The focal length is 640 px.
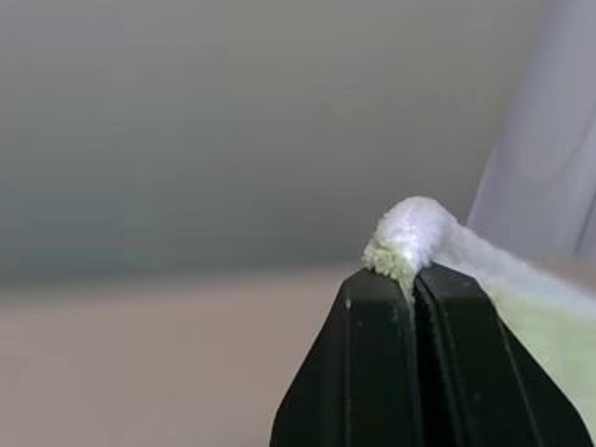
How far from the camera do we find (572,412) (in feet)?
0.213

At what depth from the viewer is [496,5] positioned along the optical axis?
2.642 ft

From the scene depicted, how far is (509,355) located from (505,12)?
0.842 m

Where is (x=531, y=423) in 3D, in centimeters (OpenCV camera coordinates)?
(2.4, 2.0, 6.3)

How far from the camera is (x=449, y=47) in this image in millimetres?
797

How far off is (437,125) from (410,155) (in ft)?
0.179

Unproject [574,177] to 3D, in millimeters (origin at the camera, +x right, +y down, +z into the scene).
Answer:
(374, -62, 843)

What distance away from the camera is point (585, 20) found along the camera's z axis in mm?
799

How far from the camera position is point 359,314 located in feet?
0.245

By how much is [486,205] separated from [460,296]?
0.926 meters

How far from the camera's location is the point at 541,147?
873 millimetres

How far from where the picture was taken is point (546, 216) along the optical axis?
0.884 meters

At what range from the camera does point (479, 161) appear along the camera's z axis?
3.034 ft

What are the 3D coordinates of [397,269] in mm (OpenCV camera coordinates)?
(14, 7, 91)

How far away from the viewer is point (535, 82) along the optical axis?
2.831ft
